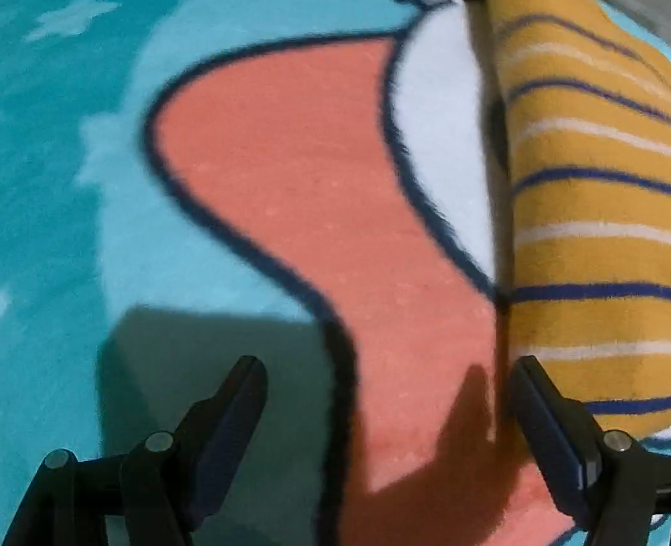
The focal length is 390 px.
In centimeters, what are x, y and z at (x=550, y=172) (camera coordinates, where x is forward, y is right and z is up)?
(12.3, 7.7, 3.6)

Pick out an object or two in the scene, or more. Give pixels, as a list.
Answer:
- blue cartoon blanket (44, 185)

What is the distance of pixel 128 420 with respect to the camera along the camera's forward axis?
0.392ft

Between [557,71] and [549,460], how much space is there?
0.145 metres

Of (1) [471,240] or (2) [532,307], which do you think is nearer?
(2) [532,307]

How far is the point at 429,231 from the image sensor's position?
0.151 metres

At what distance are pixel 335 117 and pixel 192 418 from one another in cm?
12.9

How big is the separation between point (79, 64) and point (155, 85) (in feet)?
0.177

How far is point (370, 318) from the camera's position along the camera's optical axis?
14.0cm

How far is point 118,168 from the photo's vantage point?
0.141 m

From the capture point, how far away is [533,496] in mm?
130

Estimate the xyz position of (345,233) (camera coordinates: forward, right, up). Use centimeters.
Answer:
(14.7, 0.4, 1.5)

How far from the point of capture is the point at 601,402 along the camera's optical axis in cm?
10.2

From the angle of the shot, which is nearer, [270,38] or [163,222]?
[163,222]

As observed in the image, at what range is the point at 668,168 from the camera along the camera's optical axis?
11.8 cm

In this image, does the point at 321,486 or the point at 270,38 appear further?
the point at 270,38

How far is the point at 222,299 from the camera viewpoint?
0.135 metres

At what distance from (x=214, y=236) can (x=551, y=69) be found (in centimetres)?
15.0
